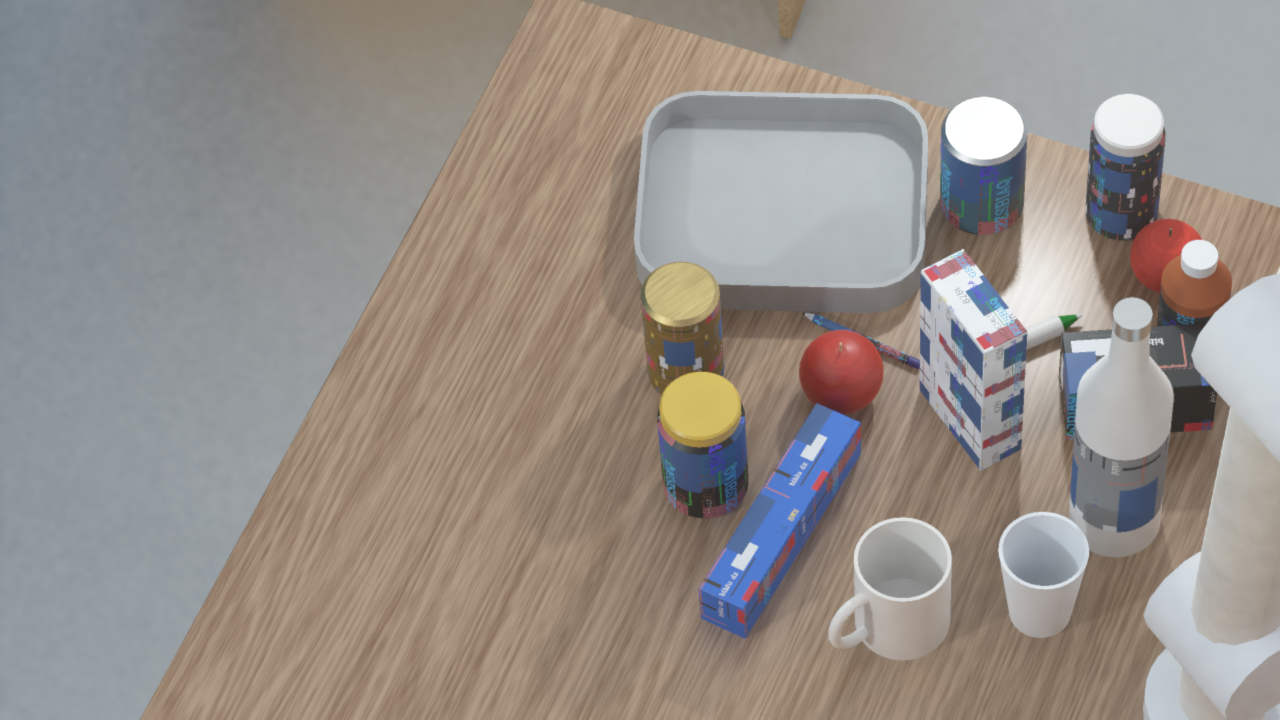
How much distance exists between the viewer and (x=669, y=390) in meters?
3.214

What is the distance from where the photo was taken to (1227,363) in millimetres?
2746

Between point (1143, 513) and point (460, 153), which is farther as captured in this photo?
point (460, 153)

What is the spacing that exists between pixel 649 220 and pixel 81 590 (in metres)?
1.055

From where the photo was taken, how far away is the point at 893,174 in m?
3.475

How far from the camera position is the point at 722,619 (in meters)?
3.217

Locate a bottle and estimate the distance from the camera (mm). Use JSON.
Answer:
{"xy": [1121, 440], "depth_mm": 3100}

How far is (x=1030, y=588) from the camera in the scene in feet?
10.260

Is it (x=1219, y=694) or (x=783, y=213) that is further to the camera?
(x=783, y=213)

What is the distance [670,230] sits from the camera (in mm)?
3454

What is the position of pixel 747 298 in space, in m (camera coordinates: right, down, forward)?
(0.093, -0.053, 3.392)

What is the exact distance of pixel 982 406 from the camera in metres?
3.220

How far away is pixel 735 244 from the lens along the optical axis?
135.52 inches

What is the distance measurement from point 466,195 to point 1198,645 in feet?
2.747

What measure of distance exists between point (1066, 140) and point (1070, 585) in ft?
4.737

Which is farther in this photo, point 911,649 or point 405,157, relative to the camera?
point 405,157

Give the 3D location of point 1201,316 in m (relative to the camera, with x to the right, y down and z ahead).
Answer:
(0.470, -0.036, 3.286)

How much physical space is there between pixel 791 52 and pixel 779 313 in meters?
1.236

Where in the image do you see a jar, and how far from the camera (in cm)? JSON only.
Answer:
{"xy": [1125, 166], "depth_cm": 333.0}
